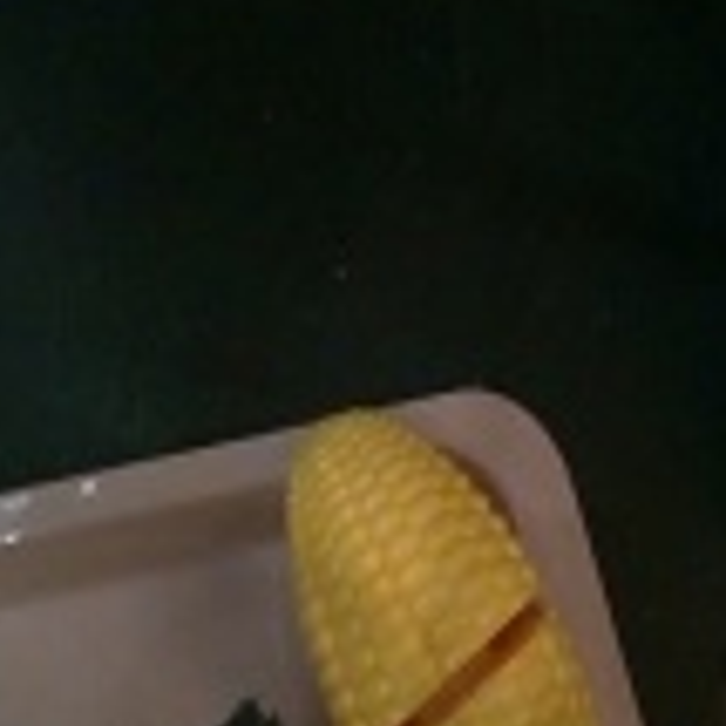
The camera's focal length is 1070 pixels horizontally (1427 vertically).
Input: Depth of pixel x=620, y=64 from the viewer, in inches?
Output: 9.7 inches or so.
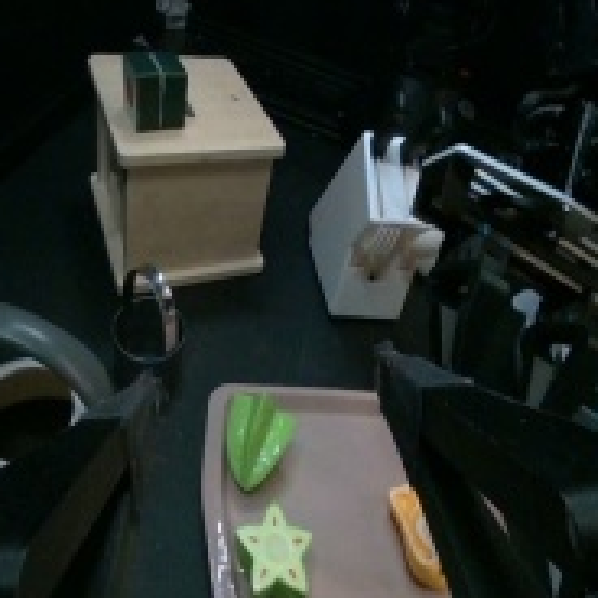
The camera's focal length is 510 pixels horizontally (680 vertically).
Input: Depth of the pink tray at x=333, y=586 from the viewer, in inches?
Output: 13.4 inches or so.
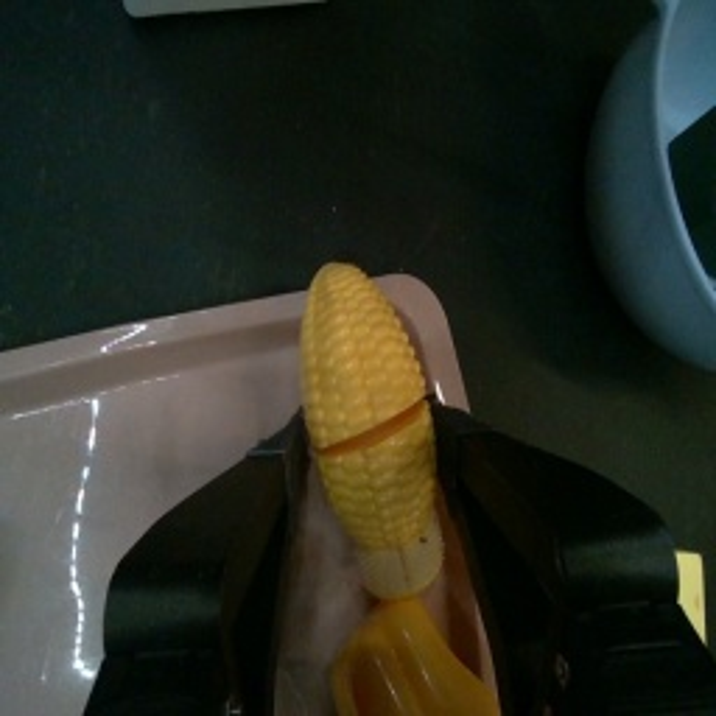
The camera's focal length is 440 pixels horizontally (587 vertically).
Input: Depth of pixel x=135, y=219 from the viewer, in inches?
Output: 6.5 inches or so.
